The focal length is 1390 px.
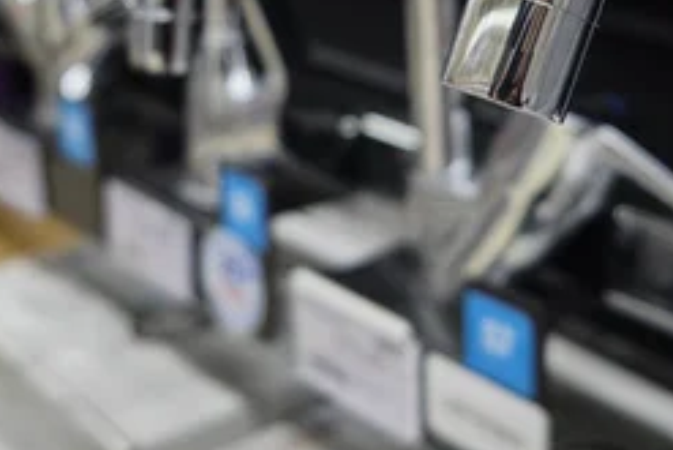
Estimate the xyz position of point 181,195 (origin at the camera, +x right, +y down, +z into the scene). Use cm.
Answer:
(-9, -2, 84)

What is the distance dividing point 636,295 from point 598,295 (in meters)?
0.02

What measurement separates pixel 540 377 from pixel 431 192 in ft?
0.42

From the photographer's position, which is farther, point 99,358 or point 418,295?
point 99,358

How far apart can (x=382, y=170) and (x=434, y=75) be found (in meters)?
0.25

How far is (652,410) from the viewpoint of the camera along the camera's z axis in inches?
28.5

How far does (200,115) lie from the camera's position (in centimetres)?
83

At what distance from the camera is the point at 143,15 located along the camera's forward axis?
1.86 feet

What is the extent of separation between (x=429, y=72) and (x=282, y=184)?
169 millimetres

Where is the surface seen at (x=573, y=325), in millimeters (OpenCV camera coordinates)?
(141, 60, 824)

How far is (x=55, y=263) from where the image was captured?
98 cm

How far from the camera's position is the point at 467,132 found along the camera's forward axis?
0.69m

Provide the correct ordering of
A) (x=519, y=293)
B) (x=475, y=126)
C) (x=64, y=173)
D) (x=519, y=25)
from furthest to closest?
(x=64, y=173) → (x=475, y=126) → (x=519, y=293) → (x=519, y=25)

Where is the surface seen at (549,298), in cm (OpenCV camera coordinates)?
(11, 4, 71)

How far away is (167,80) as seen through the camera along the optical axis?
91cm

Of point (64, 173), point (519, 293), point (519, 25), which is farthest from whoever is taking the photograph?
point (64, 173)

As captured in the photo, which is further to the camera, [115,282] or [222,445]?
[115,282]

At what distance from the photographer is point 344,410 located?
76cm

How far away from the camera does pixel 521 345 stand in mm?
590

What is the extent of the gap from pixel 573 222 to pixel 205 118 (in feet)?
0.86

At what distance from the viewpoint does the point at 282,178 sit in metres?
0.81
